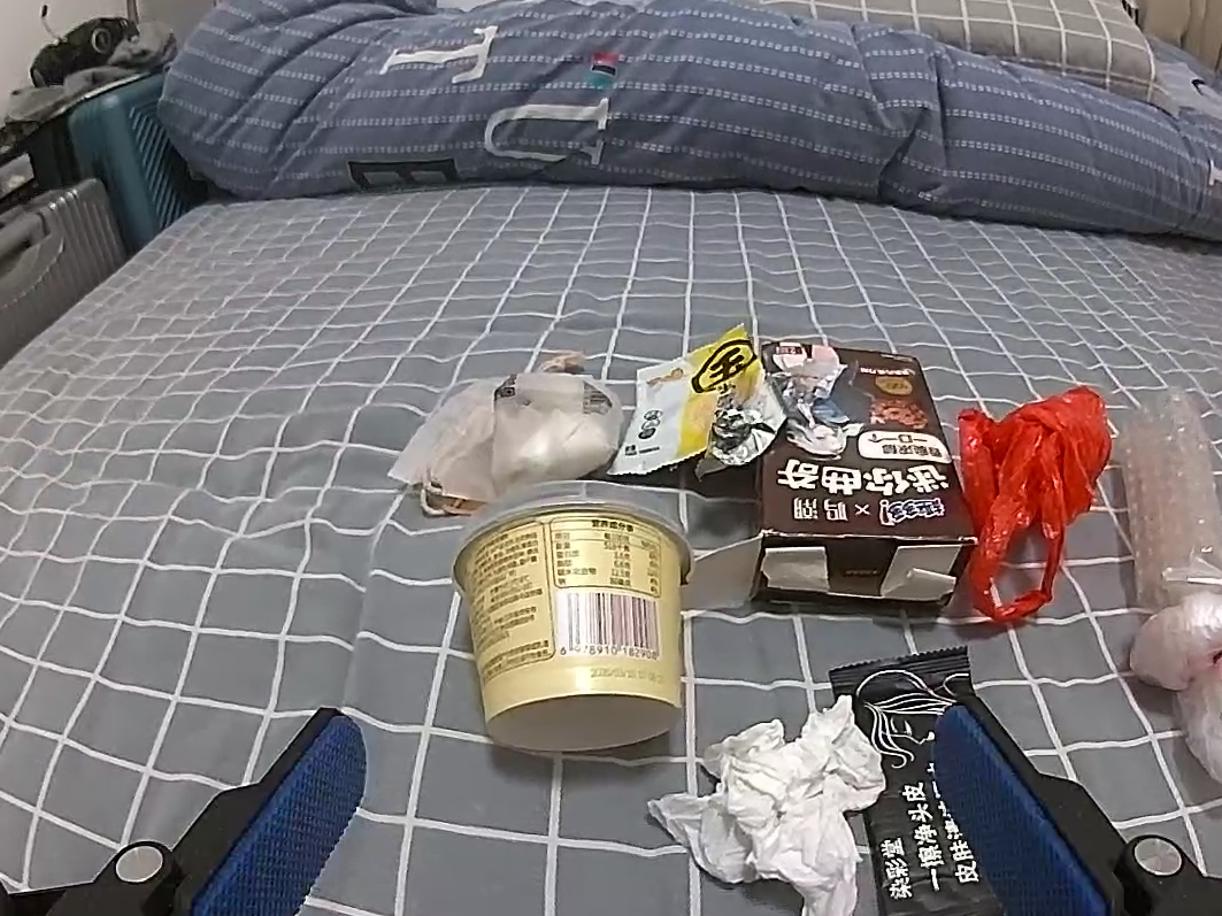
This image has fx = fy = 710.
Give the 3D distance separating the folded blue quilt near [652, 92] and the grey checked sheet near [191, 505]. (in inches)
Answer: 25.7 in.
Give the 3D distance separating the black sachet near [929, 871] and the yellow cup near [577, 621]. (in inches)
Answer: 5.7 in.
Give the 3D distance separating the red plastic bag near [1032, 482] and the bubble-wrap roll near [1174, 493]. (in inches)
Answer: 3.8 in.
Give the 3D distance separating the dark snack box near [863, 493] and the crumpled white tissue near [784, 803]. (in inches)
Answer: 5.5 in.
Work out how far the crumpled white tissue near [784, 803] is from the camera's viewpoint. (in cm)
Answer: 20.5 cm.
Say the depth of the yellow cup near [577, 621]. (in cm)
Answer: 21.4 cm.
